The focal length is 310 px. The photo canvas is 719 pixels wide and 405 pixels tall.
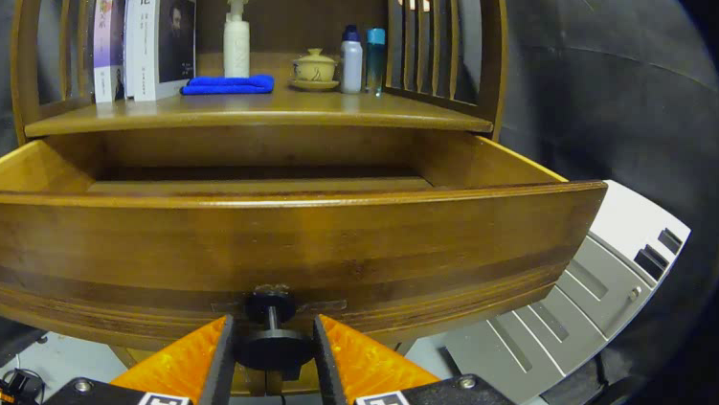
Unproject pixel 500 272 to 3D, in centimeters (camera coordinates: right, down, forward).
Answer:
(10.0, 5.4, 19.6)

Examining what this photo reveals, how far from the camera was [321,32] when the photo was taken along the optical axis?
54.0 cm

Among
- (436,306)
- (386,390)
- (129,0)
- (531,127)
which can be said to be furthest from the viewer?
(531,127)

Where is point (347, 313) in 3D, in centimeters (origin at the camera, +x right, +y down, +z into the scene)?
(-0.4, 7.1, 16.7)

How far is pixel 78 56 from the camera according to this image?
24.9cm

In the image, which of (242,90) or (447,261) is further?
(242,90)

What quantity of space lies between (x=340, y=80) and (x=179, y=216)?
483mm

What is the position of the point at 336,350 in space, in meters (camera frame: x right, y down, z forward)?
(-0.005, 0.068, 0.112)

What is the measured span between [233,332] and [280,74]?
22.45 inches

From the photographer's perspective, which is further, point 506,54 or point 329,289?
point 506,54

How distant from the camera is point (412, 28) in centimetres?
48.0

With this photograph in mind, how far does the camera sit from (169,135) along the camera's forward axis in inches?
14.90

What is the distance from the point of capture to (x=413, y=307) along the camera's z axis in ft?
0.594

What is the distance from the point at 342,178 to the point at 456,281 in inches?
11.23

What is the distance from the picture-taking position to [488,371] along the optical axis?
2.348ft

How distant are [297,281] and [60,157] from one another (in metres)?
0.322

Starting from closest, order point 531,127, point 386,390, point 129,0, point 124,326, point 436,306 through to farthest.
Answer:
point 386,390 < point 124,326 < point 436,306 < point 129,0 < point 531,127

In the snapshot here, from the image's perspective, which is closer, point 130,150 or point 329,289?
point 329,289

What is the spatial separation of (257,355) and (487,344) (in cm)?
85.1

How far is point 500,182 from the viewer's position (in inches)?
12.38

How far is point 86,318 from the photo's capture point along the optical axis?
4.79 inches

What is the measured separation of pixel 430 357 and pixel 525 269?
95.9 centimetres

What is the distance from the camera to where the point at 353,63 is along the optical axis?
1.569ft
